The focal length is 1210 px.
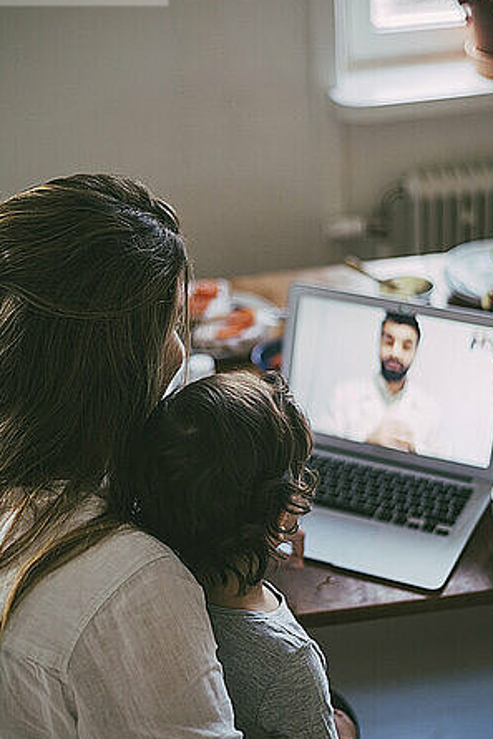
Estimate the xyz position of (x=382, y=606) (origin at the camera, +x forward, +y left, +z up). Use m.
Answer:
(1.50, -0.17, -0.29)

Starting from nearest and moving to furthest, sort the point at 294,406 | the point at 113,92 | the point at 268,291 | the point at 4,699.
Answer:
the point at 4,699, the point at 294,406, the point at 268,291, the point at 113,92

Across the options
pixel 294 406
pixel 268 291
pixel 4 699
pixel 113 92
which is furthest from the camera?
pixel 113 92

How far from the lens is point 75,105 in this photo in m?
2.71

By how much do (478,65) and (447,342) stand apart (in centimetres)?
127

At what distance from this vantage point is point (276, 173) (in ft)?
9.34

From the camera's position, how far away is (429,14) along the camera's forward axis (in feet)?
9.35

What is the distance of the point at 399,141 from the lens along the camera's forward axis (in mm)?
2838

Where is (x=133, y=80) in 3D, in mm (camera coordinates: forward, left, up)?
(2703, 251, 641)

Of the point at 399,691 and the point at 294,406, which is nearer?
the point at 294,406

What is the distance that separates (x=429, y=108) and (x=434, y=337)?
119cm

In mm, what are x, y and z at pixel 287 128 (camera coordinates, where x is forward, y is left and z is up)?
(2797, -95, 553)

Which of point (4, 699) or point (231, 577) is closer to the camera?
point (4, 699)

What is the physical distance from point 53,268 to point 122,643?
0.35 m

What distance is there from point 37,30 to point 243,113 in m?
0.49

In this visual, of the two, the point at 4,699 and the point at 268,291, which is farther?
the point at 268,291

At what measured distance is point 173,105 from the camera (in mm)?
2739

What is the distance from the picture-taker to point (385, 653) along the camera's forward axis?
237 centimetres

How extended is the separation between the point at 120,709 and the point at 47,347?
1.10ft

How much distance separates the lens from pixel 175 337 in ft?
4.15

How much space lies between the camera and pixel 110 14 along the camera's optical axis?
262 centimetres

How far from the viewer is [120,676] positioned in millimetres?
1061

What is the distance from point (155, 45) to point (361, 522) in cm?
141
